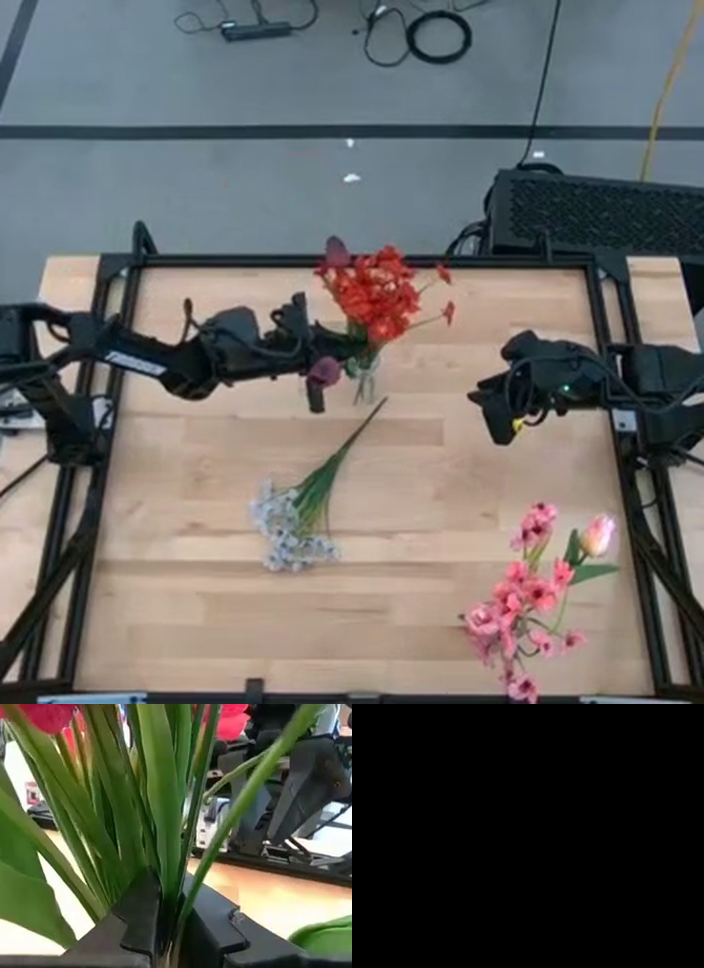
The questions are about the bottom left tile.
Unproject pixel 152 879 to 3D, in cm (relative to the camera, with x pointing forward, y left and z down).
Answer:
(9.5, 0.7, 1.2)

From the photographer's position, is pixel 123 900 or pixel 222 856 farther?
pixel 222 856

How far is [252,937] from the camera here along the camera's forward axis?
0.067m

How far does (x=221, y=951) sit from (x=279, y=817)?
21.5 cm

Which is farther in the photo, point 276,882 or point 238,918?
point 276,882

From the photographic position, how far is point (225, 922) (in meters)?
0.072

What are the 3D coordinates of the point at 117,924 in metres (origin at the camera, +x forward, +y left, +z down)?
(0.069, 0.012, 0.018)

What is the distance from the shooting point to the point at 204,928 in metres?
0.071

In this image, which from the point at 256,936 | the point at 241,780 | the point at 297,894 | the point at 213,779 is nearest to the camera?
the point at 256,936

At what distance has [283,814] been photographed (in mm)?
263

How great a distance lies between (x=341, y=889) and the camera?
559 mm

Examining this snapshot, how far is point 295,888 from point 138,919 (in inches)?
19.95

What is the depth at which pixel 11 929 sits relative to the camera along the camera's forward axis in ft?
1.132

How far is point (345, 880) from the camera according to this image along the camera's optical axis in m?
0.560

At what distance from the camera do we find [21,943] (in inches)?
13.03

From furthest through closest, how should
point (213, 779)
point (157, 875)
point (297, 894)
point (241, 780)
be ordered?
point (297, 894) → point (213, 779) → point (241, 780) → point (157, 875)

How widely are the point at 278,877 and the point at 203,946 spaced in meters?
0.509

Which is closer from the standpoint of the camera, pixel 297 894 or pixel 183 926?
pixel 183 926

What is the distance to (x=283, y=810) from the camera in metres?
0.264

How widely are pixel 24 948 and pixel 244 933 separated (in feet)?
1.051

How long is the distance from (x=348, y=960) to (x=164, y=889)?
63mm

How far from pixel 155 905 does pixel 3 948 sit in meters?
0.307

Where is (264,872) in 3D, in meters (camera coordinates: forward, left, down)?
(0.567, -0.139, 0.059)
